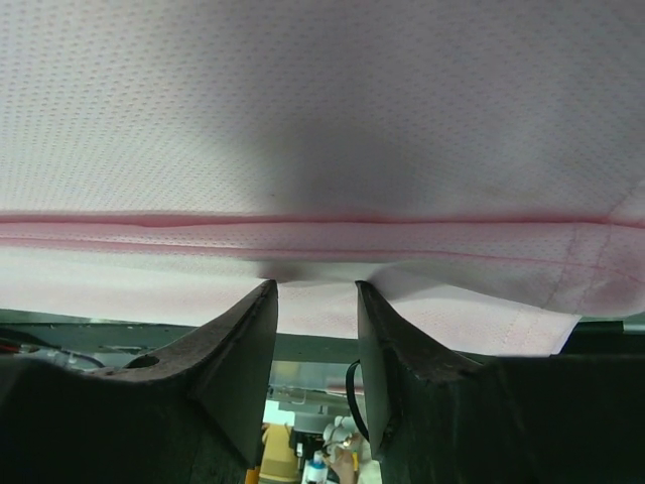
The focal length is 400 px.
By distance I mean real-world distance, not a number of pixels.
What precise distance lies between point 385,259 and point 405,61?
2.51 inches

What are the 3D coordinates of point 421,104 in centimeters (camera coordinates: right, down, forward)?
(1.8, -2.7, 7.9)

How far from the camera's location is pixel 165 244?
137 millimetres

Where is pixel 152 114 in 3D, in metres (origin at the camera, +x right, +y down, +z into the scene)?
(-0.041, -0.029, 0.092)

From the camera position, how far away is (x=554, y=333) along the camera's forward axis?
0.152 meters

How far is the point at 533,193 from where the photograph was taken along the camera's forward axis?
9.9cm

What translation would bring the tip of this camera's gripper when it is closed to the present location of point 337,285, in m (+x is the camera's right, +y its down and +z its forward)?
(0.008, -0.001, 0.001)

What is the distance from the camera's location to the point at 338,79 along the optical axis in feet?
0.256

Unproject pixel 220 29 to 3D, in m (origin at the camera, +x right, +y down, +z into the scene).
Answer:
(-0.021, -0.039, 0.073)

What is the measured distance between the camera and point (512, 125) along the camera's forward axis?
0.266ft

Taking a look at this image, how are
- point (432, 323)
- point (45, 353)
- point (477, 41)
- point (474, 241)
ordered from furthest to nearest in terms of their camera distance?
point (45, 353) → point (432, 323) → point (474, 241) → point (477, 41)

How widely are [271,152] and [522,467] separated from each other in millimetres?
83

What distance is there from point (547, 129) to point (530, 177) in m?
0.014

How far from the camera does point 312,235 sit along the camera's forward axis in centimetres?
12.3

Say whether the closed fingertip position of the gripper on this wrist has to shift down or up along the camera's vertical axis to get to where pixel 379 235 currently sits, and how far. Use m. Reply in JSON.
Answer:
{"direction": "up", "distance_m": 0.020}

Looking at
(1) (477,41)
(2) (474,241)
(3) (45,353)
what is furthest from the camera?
(3) (45,353)

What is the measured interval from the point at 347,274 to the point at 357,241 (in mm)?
23

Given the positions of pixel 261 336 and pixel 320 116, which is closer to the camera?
pixel 320 116

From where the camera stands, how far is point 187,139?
3.82 inches

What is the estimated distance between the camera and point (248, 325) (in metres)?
0.100

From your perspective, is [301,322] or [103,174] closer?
[103,174]

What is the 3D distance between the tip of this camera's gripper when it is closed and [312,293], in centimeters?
0.9

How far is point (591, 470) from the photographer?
0.029m

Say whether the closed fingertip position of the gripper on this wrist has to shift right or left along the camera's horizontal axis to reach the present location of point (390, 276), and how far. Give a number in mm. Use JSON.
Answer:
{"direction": "right", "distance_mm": 26}

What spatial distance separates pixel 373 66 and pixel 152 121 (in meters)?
0.054

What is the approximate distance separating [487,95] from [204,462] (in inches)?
3.43

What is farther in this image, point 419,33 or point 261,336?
point 261,336
